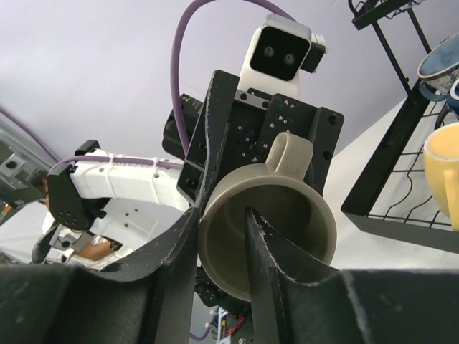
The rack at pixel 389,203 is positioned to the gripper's right.
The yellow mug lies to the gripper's right.
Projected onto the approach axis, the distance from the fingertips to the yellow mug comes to 13.7 cm.
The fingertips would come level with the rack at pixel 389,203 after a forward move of 16.8 cm.
